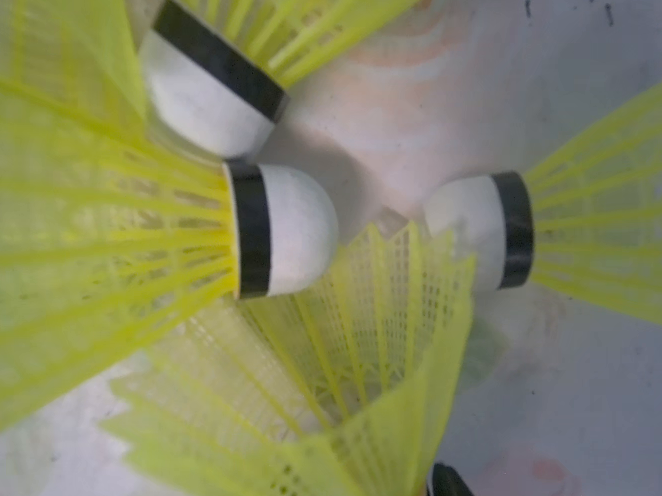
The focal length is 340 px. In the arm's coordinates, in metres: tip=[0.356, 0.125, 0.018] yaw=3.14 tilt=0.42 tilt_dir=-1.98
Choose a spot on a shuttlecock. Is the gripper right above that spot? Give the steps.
Shuttlecock: pixel (201, 68)
Going straight down, the gripper lands at: (349, 465)
Error right in the image ≈ -0.034 m
Error up in the image ≈ 0.092 m
Image right, in the arm's axes = (cos(yaw), sin(yaw)) = (cos(3.14), sin(3.14)) = (-1.000, 0.002)
Image up, in the arm's axes = (-sin(yaw), cos(yaw)) = (-0.002, -1.000)
Move = error right · image right + error up · image up = -0.034 · (-1.000, 0.002) + 0.092 · (-0.002, -1.000) = (0.034, -0.092) m
New position = tip + move = (0.356, 0.125) + (0.034, -0.092) = (0.390, 0.033) m
Distance to move = √(0.034² + (-0.092)²) = 0.098 m
Lined up (within 0.02 m)? 0.098 ≥ 0.02, so no
